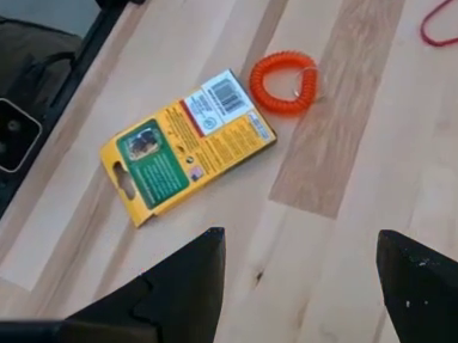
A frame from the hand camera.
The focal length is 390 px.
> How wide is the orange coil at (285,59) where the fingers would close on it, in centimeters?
4.9
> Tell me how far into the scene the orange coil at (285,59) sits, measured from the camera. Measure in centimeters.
29.1
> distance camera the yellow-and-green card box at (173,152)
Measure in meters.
0.270
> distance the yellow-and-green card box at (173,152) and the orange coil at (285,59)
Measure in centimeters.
10.8
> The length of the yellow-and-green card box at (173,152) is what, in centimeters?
11.2
